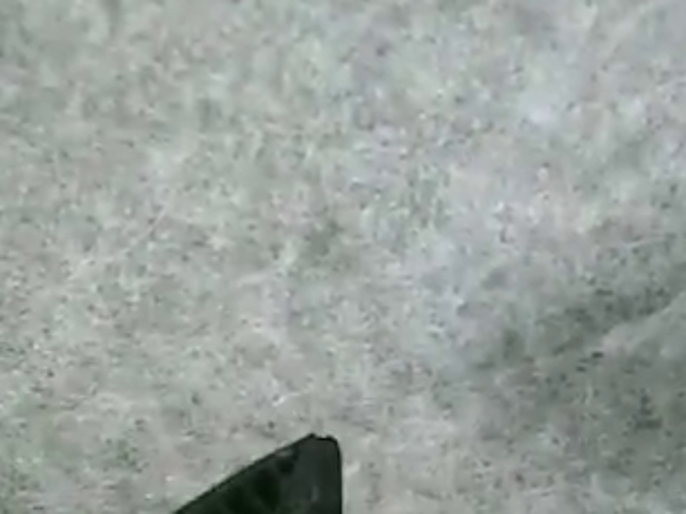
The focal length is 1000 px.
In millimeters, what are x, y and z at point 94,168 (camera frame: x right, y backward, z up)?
(-37, -154, 13)

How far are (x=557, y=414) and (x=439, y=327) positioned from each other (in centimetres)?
2.6

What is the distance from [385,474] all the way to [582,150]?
6.4cm

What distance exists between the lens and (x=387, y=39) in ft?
0.474

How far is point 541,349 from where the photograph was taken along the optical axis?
161 millimetres

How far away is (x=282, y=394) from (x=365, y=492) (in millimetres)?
24

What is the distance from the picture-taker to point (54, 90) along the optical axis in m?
0.150

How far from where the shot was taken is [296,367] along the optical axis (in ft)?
0.540

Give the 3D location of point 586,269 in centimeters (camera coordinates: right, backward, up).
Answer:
(3.8, -15.6, -0.2)

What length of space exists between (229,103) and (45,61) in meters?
0.026

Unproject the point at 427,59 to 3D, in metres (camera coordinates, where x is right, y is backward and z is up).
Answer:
(0.012, -0.145, 0.028)

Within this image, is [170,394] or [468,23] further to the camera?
[170,394]

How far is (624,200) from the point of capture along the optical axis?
15.1 centimetres

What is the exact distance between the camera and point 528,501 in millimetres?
172

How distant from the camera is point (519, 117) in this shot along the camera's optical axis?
147 millimetres

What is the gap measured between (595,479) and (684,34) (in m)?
0.075

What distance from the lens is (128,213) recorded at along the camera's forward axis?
0.513 feet

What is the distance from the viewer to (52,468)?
6.87 inches

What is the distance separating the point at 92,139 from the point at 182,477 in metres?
0.060

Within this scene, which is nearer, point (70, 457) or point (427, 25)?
point (427, 25)

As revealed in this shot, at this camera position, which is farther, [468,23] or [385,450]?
[385,450]
